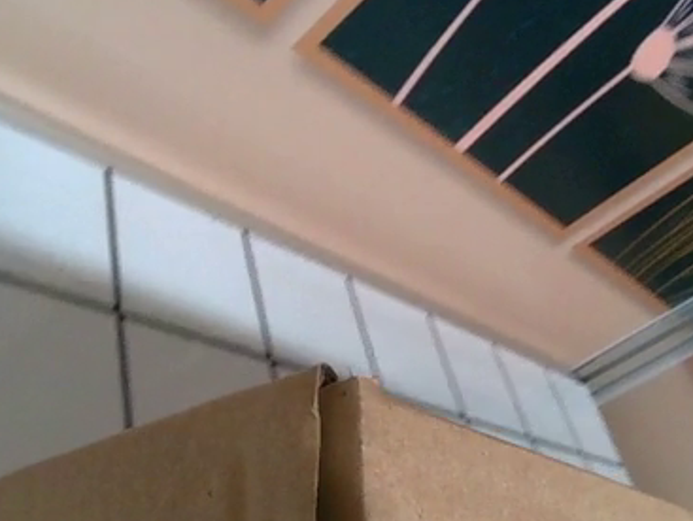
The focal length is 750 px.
1. From this vantage point, how far off is pixel <318, 204> in cm? Leave out the unit.
54.0
2. Figure out the depth difference between pixel <684, 161> and the closer pixel <401, 372>
[cm] Leave out the unit.
8.7
3. Pixel <431, 10> is how far from pixel <605, 116> in cm? Leave out the unit.
17.9
4. Quick sanity check: pixel <605, 116> more than 74 cm out from the camera? Return a boolean.
False
